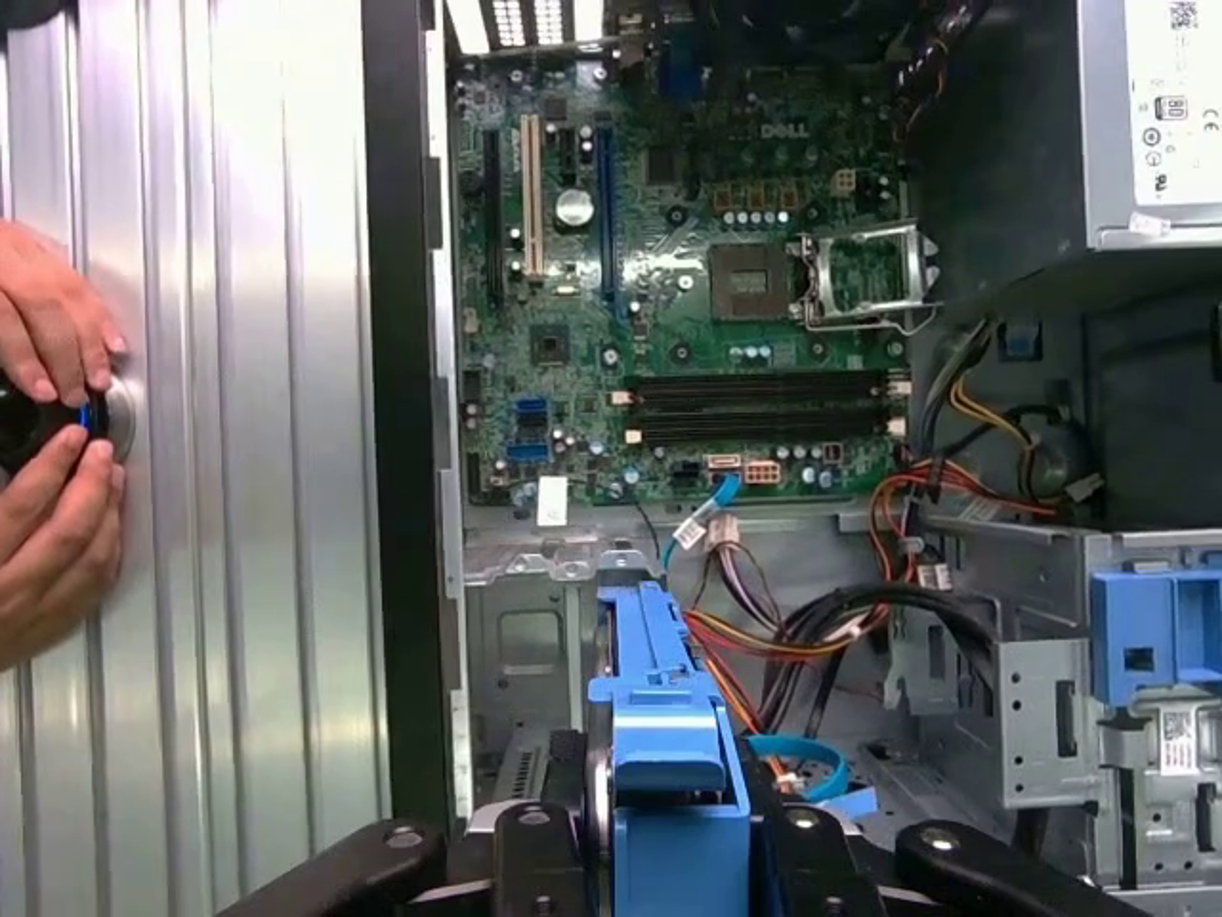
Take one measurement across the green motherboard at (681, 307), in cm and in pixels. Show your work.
Real size ~ 21.6 cm
Endpoints: (678, 104), (685, 500)
Size in the image = sqrt((685 - 678)**2 + (500 - 104)**2) = 396 px
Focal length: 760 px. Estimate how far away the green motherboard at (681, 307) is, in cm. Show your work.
Distance from the camera = focal length * real size / size in the image = 760 * 21.6 / 396 = 41.5 cm
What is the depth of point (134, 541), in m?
0.423
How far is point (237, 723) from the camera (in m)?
0.426
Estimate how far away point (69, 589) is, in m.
0.391
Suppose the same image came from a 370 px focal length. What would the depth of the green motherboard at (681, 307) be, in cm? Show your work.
Distance from the camera = focal length * real size / size in the image = 370 * 21.6 / 396 = 20.2 cm
